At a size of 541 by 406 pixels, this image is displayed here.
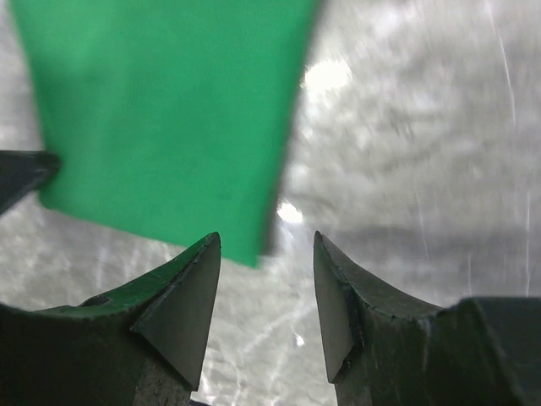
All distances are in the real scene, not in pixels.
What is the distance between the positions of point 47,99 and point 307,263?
21.8 centimetres

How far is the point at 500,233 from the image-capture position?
148 mm

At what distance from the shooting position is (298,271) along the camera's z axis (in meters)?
0.19

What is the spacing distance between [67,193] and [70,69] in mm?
90

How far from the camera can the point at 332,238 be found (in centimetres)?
18.0

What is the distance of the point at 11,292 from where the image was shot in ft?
1.06

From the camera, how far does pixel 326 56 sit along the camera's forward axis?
0.526 ft

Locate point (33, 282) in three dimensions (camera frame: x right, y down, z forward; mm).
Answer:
(-227, 76, 305)

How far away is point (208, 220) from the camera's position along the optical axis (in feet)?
0.68

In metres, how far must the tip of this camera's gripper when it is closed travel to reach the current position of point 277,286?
0.06

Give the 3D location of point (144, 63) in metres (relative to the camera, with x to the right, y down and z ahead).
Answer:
(-0.080, -0.083, 0.198)

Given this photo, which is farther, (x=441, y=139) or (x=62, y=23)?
(x=62, y=23)

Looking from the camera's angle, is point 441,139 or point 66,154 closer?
point 441,139

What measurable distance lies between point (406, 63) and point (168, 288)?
135 mm

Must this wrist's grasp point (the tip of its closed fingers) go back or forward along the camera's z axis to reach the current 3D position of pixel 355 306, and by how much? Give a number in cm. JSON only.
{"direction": "back", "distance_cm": 7.7}

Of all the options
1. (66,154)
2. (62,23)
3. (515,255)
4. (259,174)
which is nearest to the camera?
(515,255)

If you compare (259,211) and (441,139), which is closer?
(441,139)

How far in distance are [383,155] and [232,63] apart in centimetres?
9.2

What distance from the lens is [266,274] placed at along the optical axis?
0.661 ft

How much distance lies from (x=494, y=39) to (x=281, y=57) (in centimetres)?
9.3

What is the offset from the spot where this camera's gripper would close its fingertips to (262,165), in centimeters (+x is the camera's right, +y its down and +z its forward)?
(-0.3, -3.8, 3.5)

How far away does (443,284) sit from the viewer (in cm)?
16.3

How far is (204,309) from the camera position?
0.12 metres

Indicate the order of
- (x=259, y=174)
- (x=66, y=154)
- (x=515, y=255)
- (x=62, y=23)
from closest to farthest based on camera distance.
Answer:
(x=515, y=255) → (x=259, y=174) → (x=62, y=23) → (x=66, y=154)

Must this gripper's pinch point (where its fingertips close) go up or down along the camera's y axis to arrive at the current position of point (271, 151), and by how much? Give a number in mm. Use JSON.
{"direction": "up", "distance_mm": 45}

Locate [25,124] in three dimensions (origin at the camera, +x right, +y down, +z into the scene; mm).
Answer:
(-198, -60, 259)

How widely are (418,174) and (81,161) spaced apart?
8.78 inches
